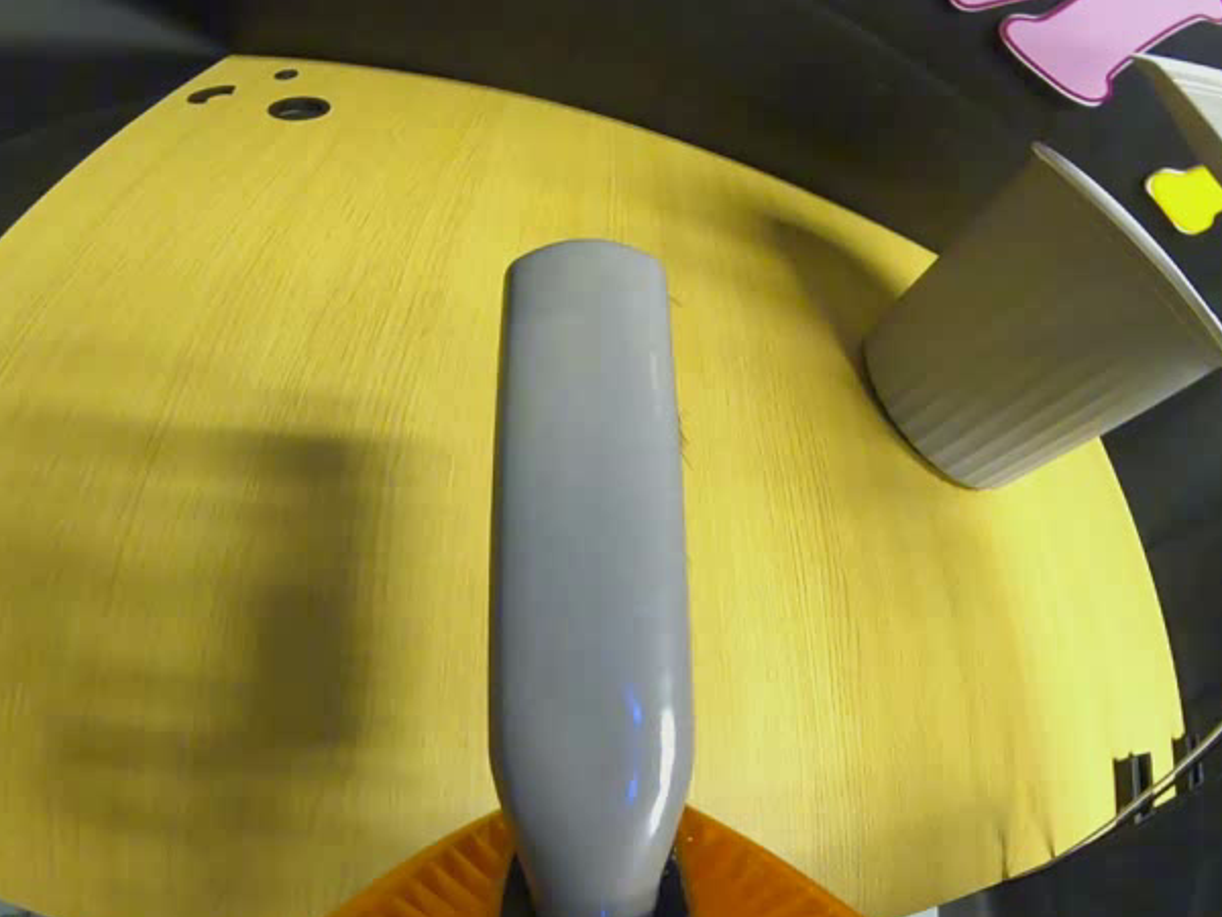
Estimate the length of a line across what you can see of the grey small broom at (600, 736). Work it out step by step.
Real size: about 3.4 cm
Endpoints: (491, 736), (691, 736)
Size in pixels = 691 - 491 = 200 px
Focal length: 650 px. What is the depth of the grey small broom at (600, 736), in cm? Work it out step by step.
Distance from the camera = focal length * real size / size in pixels = 650 * 3.4 / 200 = 11.1 cm
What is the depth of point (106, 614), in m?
0.215
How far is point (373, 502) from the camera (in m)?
0.285
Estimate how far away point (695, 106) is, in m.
0.505
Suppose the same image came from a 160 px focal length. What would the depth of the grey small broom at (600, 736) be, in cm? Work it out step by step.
Distance from the camera = focal length * real size / size in pixels = 160 * 3.4 / 200 = 2.7 cm
